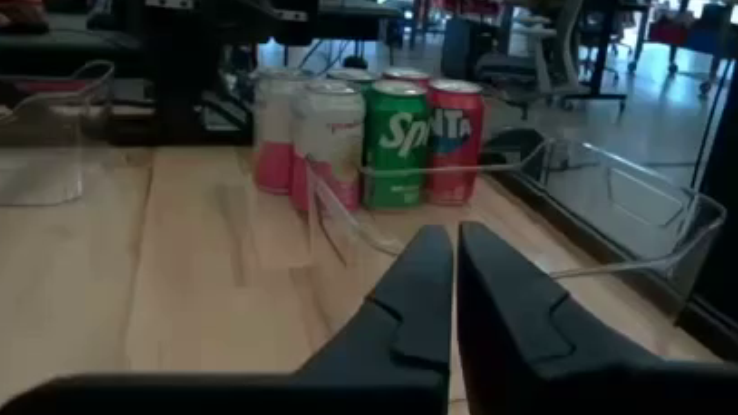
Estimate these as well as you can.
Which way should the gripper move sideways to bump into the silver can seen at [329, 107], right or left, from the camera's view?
Left
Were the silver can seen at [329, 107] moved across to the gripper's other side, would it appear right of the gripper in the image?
Yes
